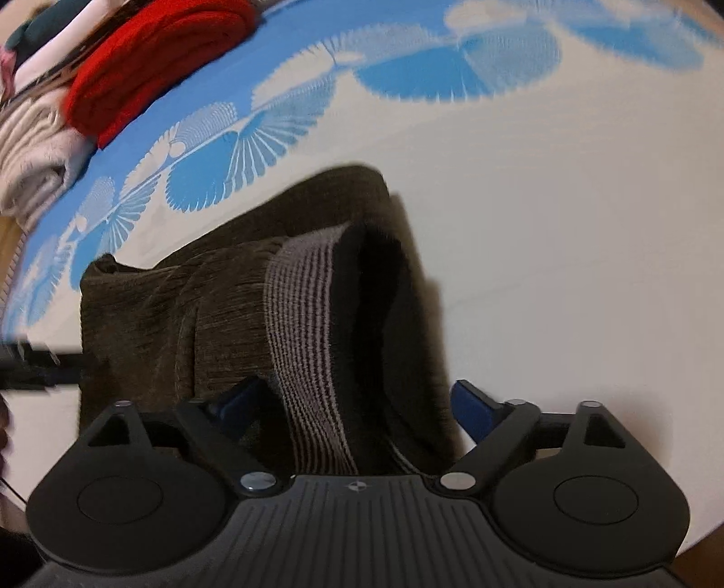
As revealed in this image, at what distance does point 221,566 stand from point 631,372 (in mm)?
217

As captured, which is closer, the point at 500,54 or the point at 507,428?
the point at 507,428

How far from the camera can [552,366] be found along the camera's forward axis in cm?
17.4

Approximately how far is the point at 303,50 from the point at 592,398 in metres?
0.612

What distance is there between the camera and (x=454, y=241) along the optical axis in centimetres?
22.6

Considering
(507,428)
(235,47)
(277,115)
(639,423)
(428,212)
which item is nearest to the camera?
(507,428)

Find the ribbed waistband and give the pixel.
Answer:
[308, 326]

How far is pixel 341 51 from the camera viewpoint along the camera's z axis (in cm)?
40.1

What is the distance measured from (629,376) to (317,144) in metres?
0.337

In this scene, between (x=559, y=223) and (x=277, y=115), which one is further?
(x=277, y=115)

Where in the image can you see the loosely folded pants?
[190,317]

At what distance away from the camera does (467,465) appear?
0.063 meters

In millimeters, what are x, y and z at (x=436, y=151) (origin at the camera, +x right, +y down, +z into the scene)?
(65, -131, 263)

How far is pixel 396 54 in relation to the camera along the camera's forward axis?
351 millimetres

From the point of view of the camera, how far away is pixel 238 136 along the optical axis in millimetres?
392

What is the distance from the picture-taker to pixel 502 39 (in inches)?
11.89

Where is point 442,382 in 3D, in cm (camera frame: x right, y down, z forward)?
(4.8, 4.6, 19.2)

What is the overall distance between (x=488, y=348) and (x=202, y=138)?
0.492 meters

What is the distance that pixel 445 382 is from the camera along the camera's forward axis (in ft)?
0.632
